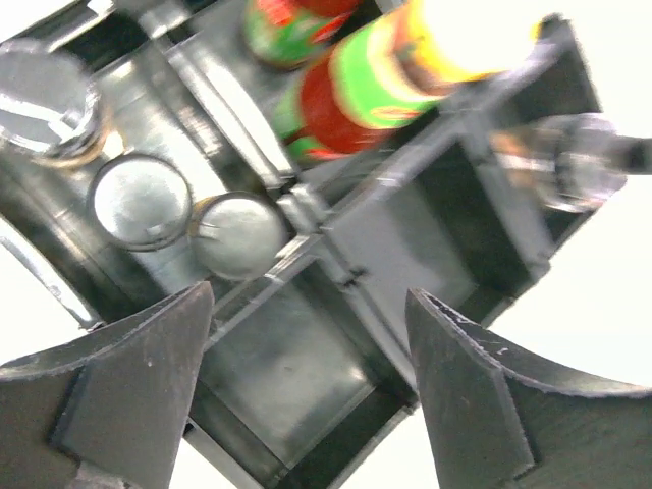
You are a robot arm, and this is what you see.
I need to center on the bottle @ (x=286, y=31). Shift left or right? Left
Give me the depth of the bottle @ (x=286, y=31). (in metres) 0.224 m
